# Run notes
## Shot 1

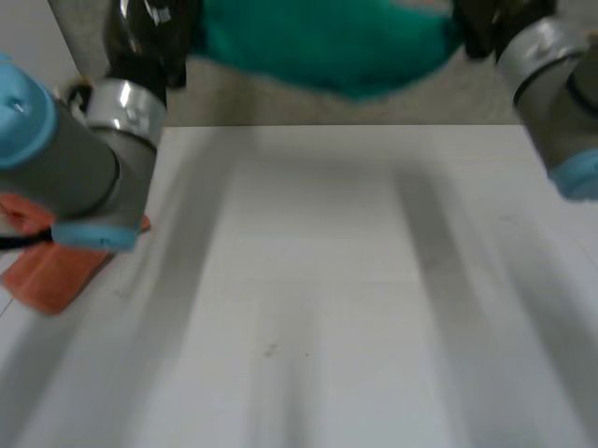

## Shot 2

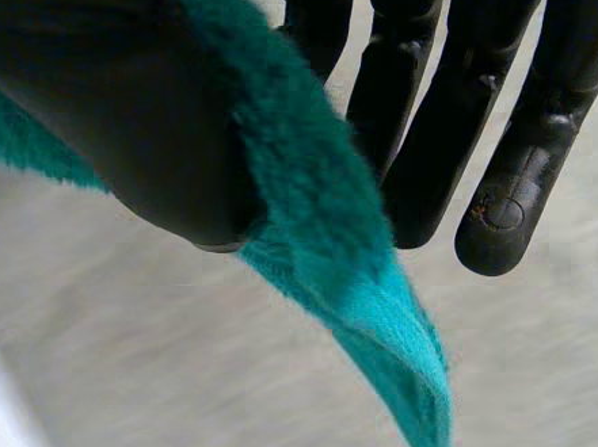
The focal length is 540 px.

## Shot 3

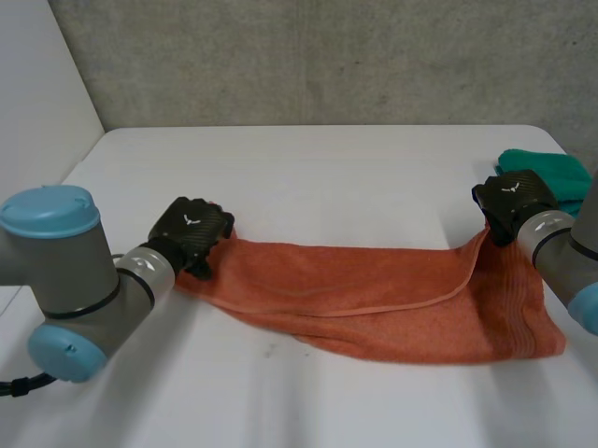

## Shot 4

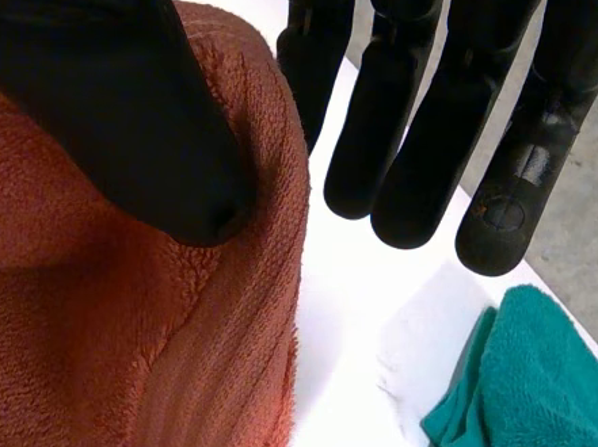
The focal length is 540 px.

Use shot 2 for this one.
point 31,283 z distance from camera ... 60.0cm
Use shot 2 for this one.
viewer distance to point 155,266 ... 59.0cm
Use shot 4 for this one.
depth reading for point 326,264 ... 31.5cm
